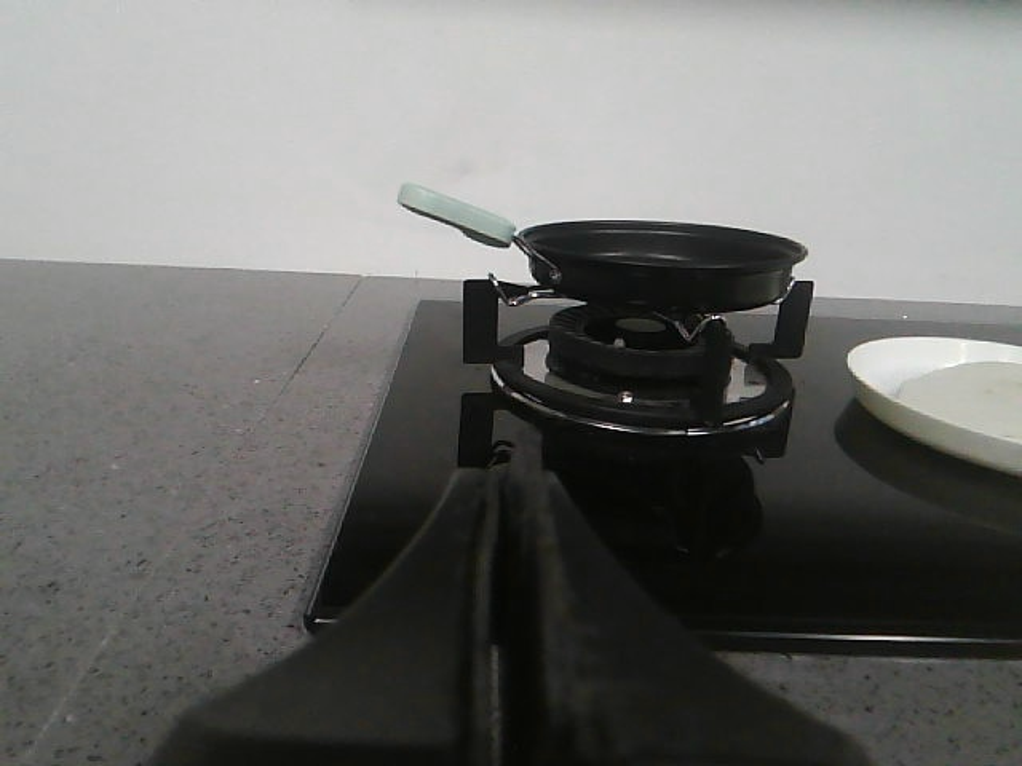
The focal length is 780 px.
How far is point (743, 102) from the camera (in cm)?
68.6
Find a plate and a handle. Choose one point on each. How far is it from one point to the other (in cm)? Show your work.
Plate: at (963, 434), depth ~ 37.7 cm
Handle: at (481, 224), depth ~ 37.2 cm
Gap in the image plane ~ 25.1 cm
Depth gap = 37.7 - 37.2 = 0.5 cm
Straight-line distance = sqrt(gap in the image plane**2 + depth gap**2) = sqrt(25.1**2 + 0.5**2) = 25.1 cm
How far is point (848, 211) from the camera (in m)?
0.72
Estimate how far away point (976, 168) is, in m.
0.71
